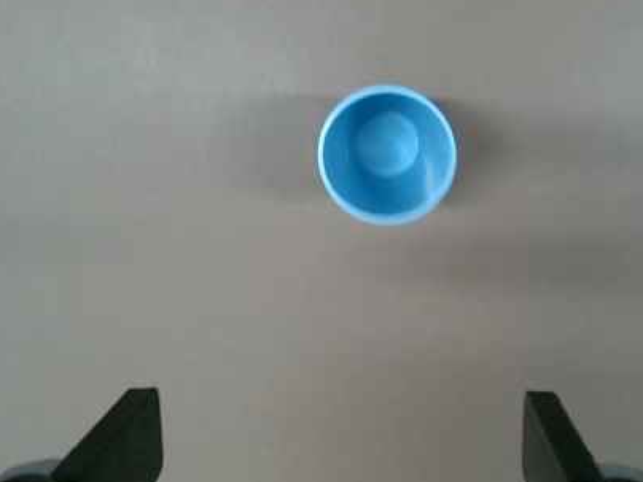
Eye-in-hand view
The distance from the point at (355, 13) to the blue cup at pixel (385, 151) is 9.9cm.
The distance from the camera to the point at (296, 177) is 45.0cm.
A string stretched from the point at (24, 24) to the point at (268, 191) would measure 20.7cm.
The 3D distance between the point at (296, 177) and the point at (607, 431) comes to 31.0cm.
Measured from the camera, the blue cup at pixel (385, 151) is 43.8cm away.
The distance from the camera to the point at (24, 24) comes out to 44.3cm.
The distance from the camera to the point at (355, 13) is 42.1cm.
